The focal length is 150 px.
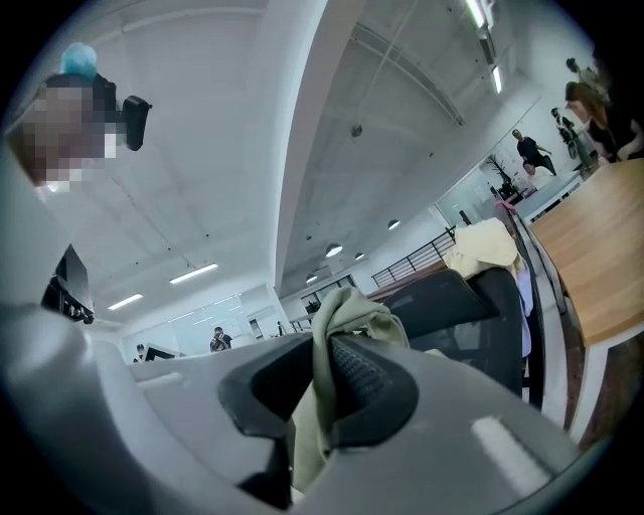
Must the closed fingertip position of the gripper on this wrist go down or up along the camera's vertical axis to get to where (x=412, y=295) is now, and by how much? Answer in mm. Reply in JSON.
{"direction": "down", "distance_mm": 68}

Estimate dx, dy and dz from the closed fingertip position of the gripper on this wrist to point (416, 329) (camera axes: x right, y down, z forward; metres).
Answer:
(0.310, 0.181, 0.310)

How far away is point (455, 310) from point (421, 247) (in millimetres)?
6568

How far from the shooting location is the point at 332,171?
307.4 cm

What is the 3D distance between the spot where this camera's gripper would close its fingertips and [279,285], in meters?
4.541

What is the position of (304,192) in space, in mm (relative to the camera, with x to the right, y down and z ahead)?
(-402, -1463, 3273)

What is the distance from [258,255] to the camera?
180.28 inches

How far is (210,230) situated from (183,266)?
1.661 m

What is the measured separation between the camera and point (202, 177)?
203.3 cm

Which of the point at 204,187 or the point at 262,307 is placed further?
the point at 262,307

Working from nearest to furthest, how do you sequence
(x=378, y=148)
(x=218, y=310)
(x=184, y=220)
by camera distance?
(x=184, y=220) < (x=378, y=148) < (x=218, y=310)

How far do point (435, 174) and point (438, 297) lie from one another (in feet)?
20.617

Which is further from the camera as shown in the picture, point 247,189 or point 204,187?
point 247,189

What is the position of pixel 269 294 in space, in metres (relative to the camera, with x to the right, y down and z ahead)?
(-1.574, 1.108, 4.308)

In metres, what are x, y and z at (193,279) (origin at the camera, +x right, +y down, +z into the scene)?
(-3.765, 0.649, 3.652)

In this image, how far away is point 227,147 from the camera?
184.0cm

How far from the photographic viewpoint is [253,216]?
11.645ft

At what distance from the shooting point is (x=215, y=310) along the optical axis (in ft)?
11.815

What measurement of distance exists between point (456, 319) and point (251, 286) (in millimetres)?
4617

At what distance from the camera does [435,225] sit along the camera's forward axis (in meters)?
5.239

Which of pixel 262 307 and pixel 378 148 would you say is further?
pixel 262 307

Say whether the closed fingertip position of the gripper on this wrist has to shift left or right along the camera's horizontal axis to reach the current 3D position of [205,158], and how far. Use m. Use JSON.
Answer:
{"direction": "left", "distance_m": 1.822}

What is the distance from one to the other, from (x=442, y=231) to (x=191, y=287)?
29.035ft

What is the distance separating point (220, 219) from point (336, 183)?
286.2cm

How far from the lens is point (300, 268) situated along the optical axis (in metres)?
6.251

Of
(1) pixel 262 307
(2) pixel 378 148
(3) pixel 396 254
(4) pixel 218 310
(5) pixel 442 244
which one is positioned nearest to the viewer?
(2) pixel 378 148

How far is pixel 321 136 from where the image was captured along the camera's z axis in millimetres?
2246
